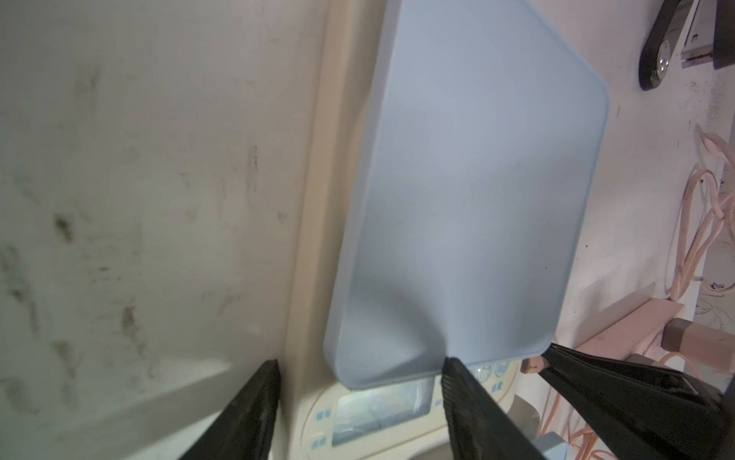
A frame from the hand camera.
[INFO] camera-to-point <157, 120> distance: 6.7 cm
[INFO] point <201, 289> ↔ point <210, 68> distance: 6.1 cm
[INFO] Distance (point <249, 255>, point <157, 120>): 4.3 cm
